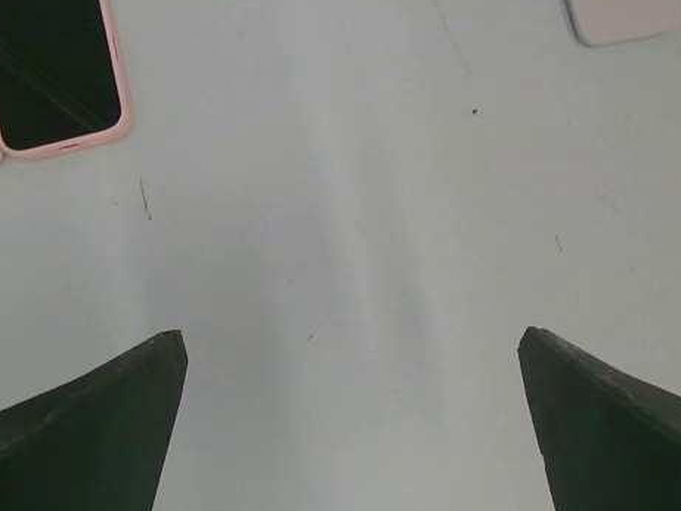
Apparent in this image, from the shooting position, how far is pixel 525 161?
1.106ft

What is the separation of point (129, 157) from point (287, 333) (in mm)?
136

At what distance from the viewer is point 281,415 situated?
31.3 centimetres

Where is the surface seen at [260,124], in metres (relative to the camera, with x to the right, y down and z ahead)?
(-0.046, -0.076, 0.340)

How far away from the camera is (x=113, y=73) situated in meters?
0.335

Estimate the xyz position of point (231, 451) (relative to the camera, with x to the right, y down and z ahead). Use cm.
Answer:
(-5.9, 10.6, 31.0)

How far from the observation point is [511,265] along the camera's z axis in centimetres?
32.7

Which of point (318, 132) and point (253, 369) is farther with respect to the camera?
point (318, 132)

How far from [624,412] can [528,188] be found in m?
0.257

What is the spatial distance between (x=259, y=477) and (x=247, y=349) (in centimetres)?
6.9

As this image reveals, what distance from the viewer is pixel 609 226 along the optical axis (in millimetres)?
331

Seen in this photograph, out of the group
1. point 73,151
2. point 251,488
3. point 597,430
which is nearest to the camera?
point 597,430

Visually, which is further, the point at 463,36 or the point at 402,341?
the point at 463,36

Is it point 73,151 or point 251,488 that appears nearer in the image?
point 251,488

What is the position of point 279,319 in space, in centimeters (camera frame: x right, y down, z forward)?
(-3.3, 3.6, 32.1)

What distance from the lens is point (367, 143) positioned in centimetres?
33.8

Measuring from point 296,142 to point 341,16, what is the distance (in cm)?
8.4

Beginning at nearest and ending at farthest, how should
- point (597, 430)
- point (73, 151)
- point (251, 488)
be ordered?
point (597, 430) → point (251, 488) → point (73, 151)

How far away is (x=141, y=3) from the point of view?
13.85 inches

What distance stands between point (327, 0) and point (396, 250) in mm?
159

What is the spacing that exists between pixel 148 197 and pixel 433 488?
227mm

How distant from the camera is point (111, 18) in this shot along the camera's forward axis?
34.4 cm

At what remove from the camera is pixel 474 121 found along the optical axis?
0.341 metres
